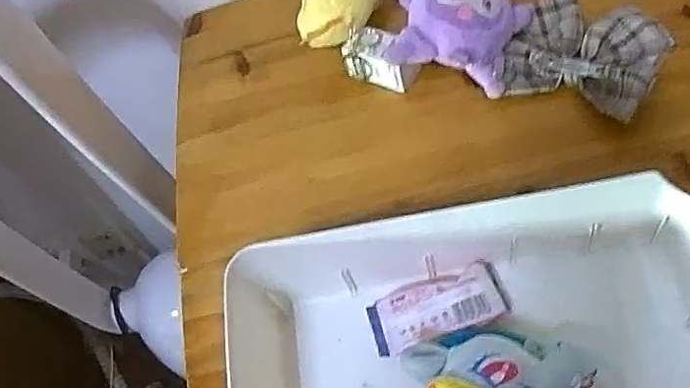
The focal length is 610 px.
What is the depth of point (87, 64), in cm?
60.5
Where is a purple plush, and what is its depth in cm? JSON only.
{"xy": [457, 30], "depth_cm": 46.9}
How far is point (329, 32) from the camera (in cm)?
48.9
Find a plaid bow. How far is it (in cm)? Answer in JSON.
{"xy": [590, 59], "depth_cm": 49.0}
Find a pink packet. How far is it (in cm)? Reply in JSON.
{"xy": [439, 305], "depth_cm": 42.3}
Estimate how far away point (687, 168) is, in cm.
46.4
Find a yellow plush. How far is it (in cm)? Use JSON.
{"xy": [339, 0], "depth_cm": 47.2}
